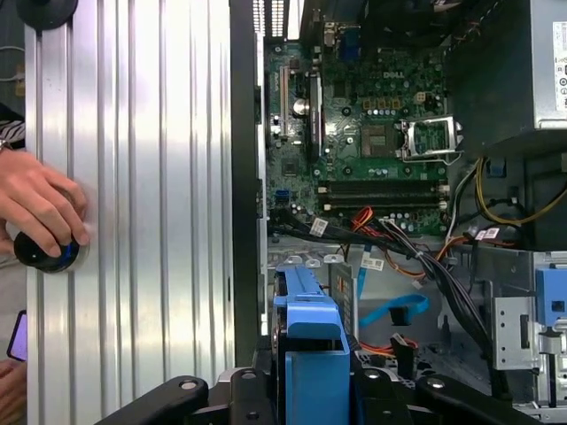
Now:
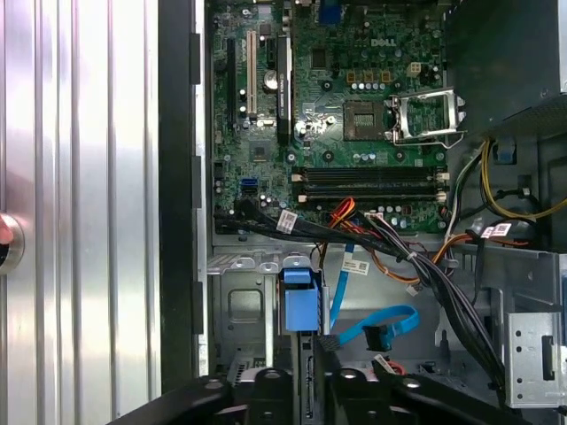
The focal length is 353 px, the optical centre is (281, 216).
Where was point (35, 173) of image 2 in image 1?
[98, 182]
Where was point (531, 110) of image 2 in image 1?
[514, 139]
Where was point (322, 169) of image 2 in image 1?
[342, 182]
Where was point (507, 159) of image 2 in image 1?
[498, 173]
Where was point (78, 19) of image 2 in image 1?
[134, 54]
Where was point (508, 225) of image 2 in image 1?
[497, 229]
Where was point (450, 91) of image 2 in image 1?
[450, 118]
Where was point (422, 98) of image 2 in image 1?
[426, 123]
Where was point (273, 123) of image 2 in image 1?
[301, 143]
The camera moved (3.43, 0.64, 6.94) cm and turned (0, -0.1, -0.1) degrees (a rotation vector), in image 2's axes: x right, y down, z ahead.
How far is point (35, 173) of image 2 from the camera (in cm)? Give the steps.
Match in image 1: (98, 182)
Lens distortion: small
Corrected for the turn = (98, 182) rotated by (0, 0.1, 0.1) degrees = (99, 182)
Parallax in x = 99 − 35 = 64 px
Pixels from centre = 99 − 281 = -182 px
Depth = (focal length × move right − pixels from centre × move ahead) ÷ parallax = (353 × 3.43 − (-182) × 6.94) ÷ 64 = (1210.79 − (-1263.08)) ÷ 64 = 2473.87 ÷ 64 = 38.7 cm
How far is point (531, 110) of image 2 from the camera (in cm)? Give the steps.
Match in image 1: (514, 139)
Lens distortion: small
Corrected for the turn = (514, 139) rotated by (0, 0.1, 0.1) degrees = (515, 139)
Parallax in y = 139 − 110 = 29 px
Pixels from centre = 139 − 216 = -77 px
Depth = (focal length × move down − pixels from centre × move ahead) ÷ parallax = (353 × 0.64 − (-77) × 6.94) ÷ 29 = (225.92 − (-534.38)) ÷ 29 = 760.3 ÷ 29 = 26.2 cm
